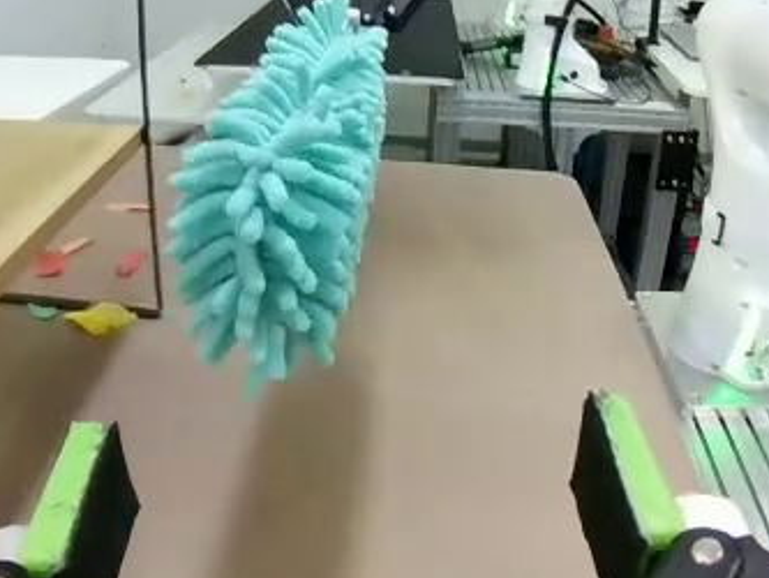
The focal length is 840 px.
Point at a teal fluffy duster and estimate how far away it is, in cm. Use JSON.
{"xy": [278, 183], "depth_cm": 27.4}
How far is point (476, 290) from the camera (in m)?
0.713
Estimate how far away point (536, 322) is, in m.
0.661
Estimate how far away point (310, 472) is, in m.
0.493
